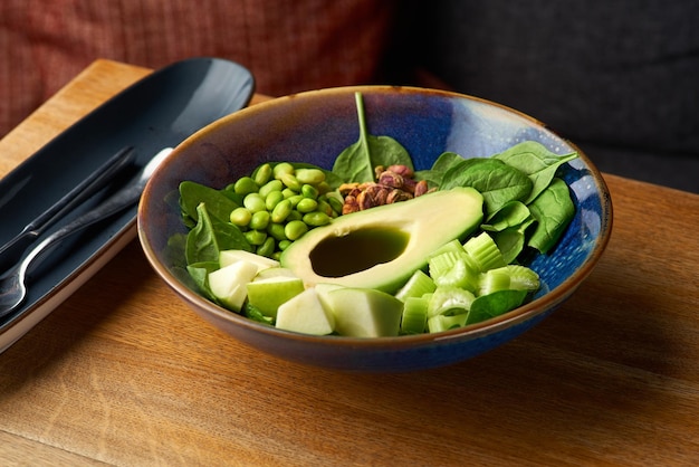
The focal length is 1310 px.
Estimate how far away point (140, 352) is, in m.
0.633
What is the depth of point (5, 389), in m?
0.613
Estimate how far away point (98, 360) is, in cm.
62.9
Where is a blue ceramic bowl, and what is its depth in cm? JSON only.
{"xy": [319, 146], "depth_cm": 71.1}
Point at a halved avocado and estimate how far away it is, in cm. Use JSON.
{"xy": [383, 241], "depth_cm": 64.6}
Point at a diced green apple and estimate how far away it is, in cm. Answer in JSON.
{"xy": [365, 312], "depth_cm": 56.6}
